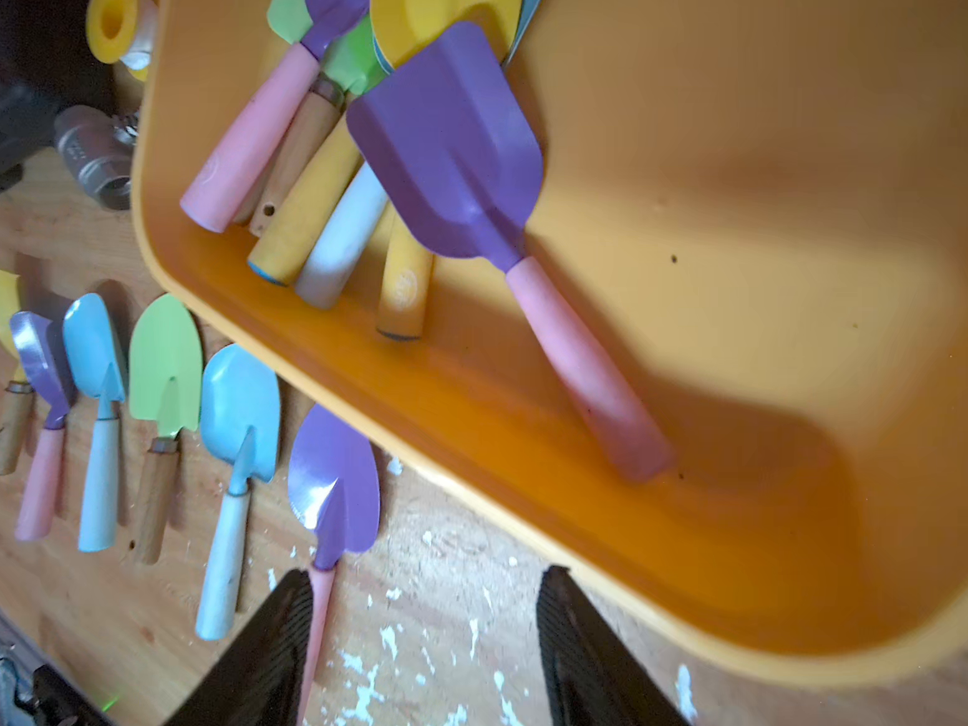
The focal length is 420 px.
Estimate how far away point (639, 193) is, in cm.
18.5
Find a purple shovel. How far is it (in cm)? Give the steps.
Pixel: (37, 339)
Edges: (40, 316), (46, 535)
Apparent size = √((46 - 40)² + (535 - 316)²) = 219 px
Real size ≈ 20.3 cm
Depth = focal length × real size / apparent size = 420 × 20.3 / 219 = 38.9 cm
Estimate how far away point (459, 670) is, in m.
0.243
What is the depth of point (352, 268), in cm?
24.2
